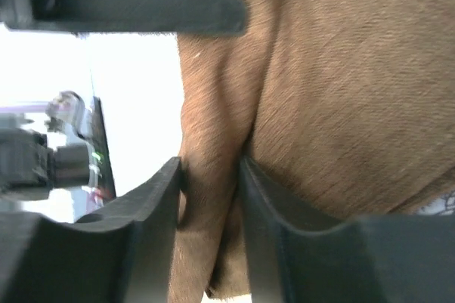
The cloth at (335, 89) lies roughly 2.7 in from the fingertips.
